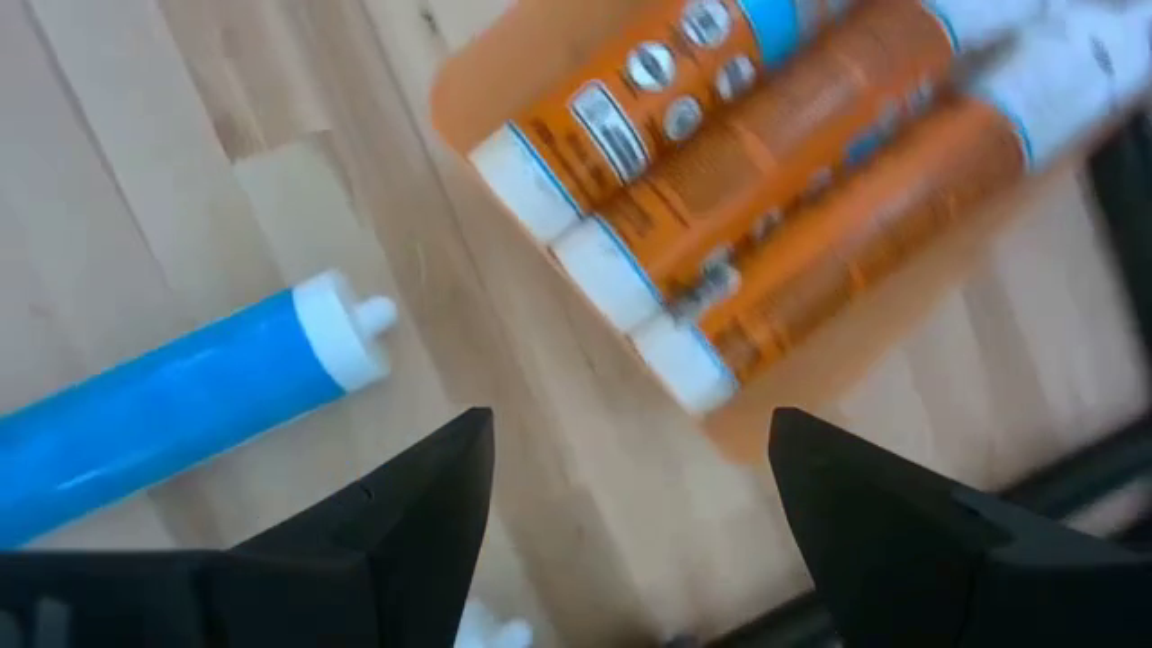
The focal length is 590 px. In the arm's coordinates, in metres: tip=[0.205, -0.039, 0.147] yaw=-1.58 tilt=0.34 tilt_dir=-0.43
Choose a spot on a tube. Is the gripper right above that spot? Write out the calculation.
Tube: pixel (94, 443)
Where the gripper would land: (551, 349)
Gap right in the image ~ -0.168 m
Gap up in the image ~ -0.029 m
Image right, in the arm's axes = (cos(yaw), sin(yaw)) = (cos(-1.58), sin(-1.58)) = (-0.009, -1.000)
Image up, in the arm's axes = (-sin(yaw), cos(yaw)) = (1.000, -0.009)
Move = gap right * image right + gap up * image up = -0.168 * (-0.009, -1.000) + (-0.029) * (1.000, -0.009) = (-0.027, 0.168) m
Target = tip + move = (0.205, -0.039) + (-0.027, 0.168) = (0.178, 0.129) m
Distance to move = sqrt((-0.027)**2 + 0.168**2) = 0.170 m
Lined up (within 0.02 m)? 0.170 >= 0.02, so no
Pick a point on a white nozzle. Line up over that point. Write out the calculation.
White nozzle: pixel (378, 306)
Where the gripper would land: (551, 349)
Gap right in the image ~ -0.072 m
Gap up in the image ~ 0.020 m
Image right, in the arm's axes = (cos(yaw), sin(yaw)) = (cos(-1.58), sin(-1.58)) = (-0.009, -1.000)
Image up, in the arm's axes = (-sin(yaw), cos(yaw)) = (1.000, -0.009)
Move = gap right * image right + gap up * image up = -0.072 * (-0.009, -1.000) + 0.020 * (1.000, -0.009) = (0.021, 0.072) m
Target = tip + move = (0.205, -0.039) + (0.021, 0.072) = (0.226, 0.033) m
Distance to move = sqrt(0.021**2 + 0.072**2) = 0.075 m
Already lined up (within 0.02 m)? 0.075 >= 0.02, so no
